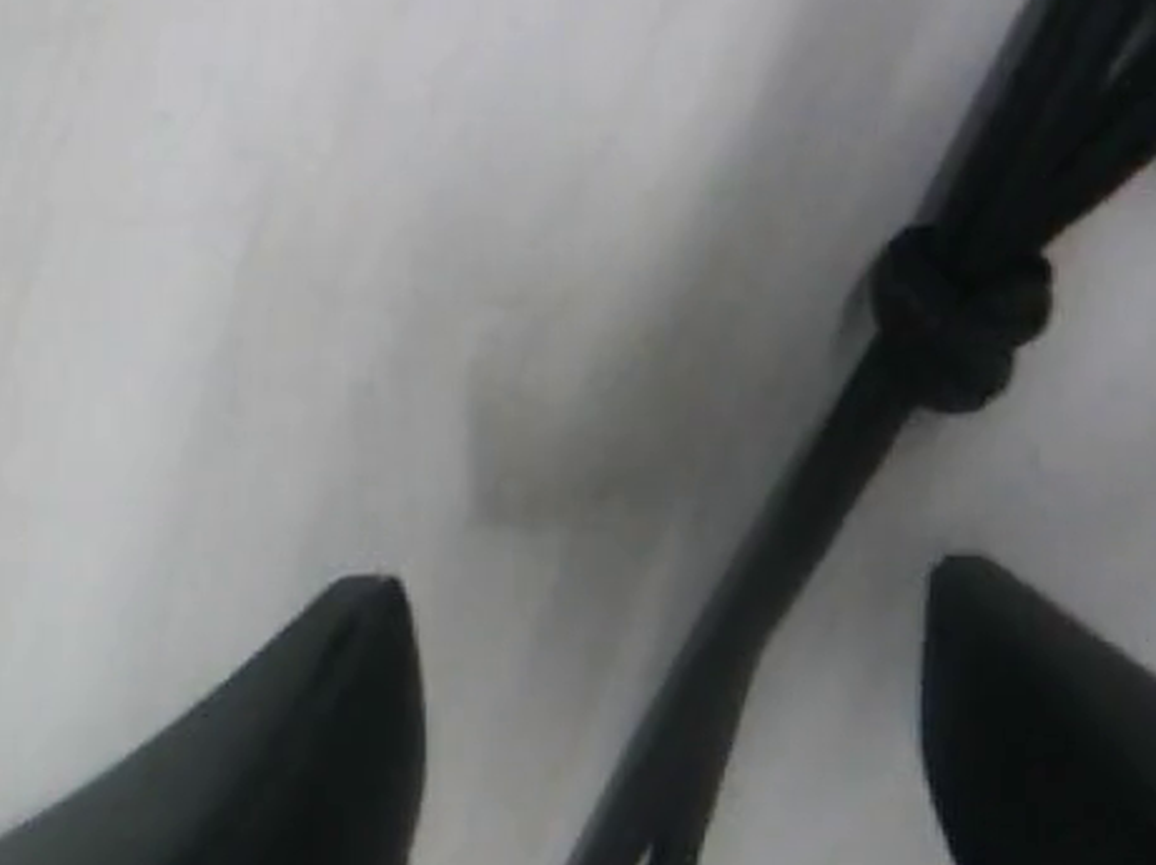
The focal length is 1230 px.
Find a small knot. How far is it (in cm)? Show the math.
Location: (956, 334)
Endpoints: (874, 304), (1027, 343)
Apparent size = √((1027 − 874)² + (343 − 304)²) = 158 px
Physical size ≈ 1.6 cm
Depth = focal length × physical size ÷ apparent size = 1230 × 1.6 ÷ 158 = 12.5 cm
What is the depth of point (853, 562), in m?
0.14
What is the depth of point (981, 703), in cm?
10.2
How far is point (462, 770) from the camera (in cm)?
16.2
